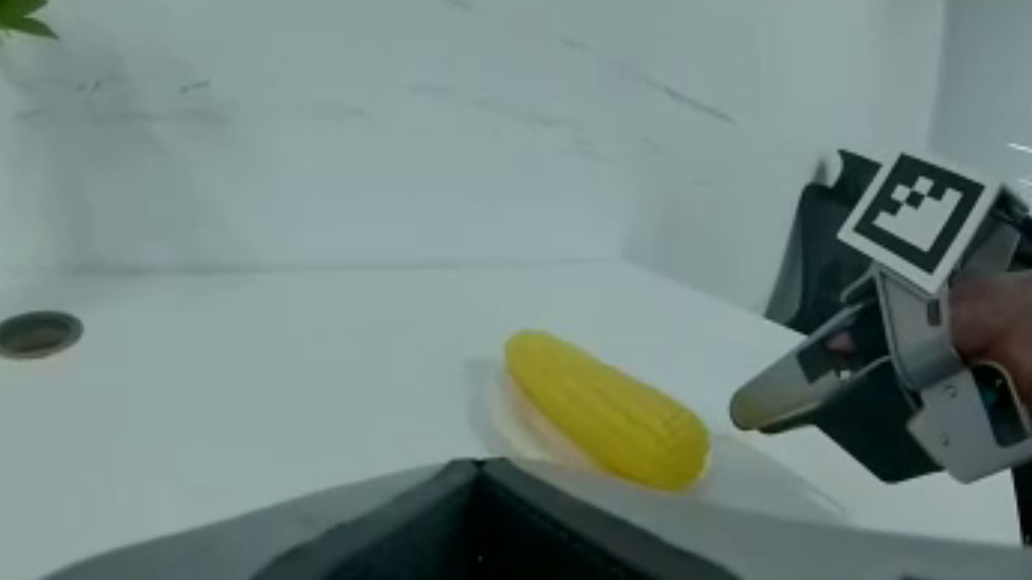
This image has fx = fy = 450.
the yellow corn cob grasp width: 5.4 centimetres
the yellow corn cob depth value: 24.3 centimetres
